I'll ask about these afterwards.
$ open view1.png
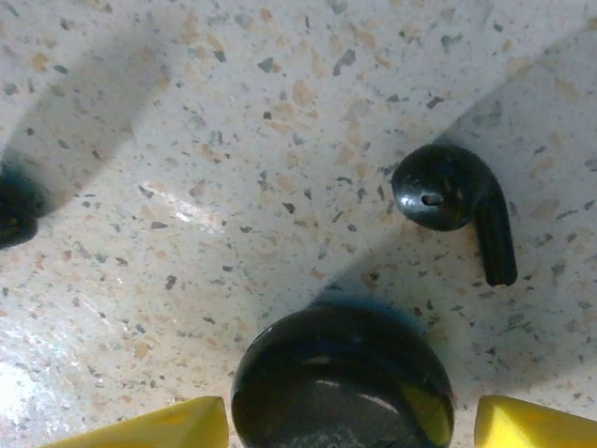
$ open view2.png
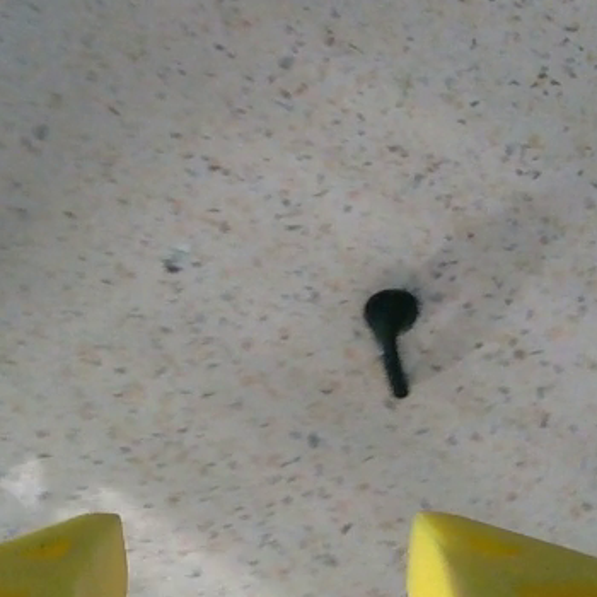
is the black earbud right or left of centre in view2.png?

Right.

